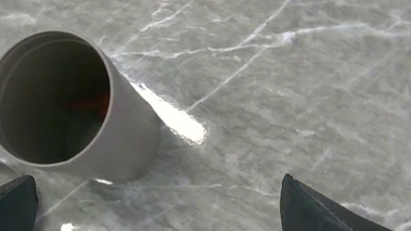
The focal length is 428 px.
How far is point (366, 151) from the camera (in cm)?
41.1
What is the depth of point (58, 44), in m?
0.346
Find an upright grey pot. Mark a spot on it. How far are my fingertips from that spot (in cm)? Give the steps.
Where the fingertips would meet: at (155, 187), depth ~ 14.9 cm
Upright grey pot: at (124, 142), depth ~ 35.2 cm
Forward = object depth - fingertip depth = 35.2 - 14.9 = 20.3 cm
Right of the fingertips ~ -3.3 cm
Down from the fingertips ~ -1.1 cm
Total distance = sqrt(forward**2 + right**2 + down**2) = sqrt(20.3**2 + (-3.3)**2 + (-1.1)**2) = 20.6 cm
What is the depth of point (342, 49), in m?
0.434
